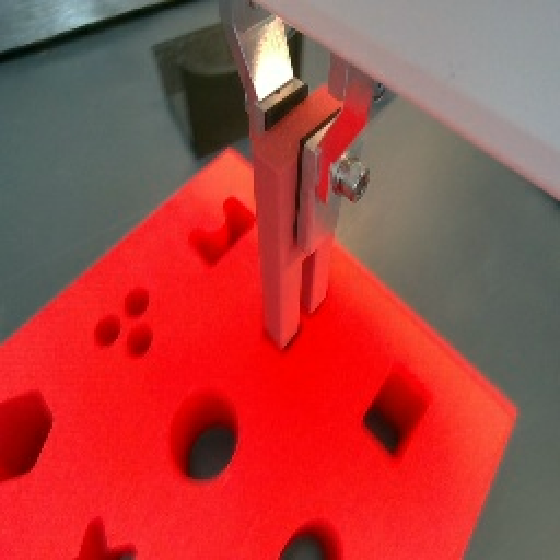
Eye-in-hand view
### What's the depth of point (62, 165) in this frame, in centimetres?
Point (62, 165) sits about 32.9 cm away.

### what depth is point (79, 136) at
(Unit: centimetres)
Approximately 34.7 cm.

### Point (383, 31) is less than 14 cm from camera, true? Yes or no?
yes

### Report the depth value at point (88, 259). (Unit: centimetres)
It's roughly 28.2 cm from the lens.

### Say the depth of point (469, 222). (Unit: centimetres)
The depth is 30.7 cm.

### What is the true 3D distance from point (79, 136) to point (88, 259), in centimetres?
~12.5 cm

